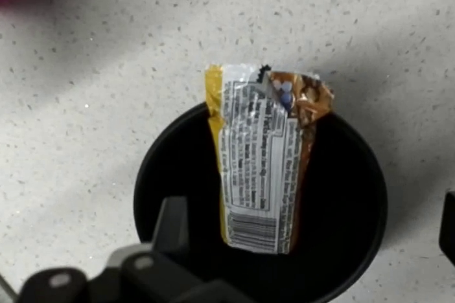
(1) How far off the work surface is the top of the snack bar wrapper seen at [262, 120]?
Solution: 77 millimeters.
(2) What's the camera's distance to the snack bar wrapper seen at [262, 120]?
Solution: 195 millimeters.
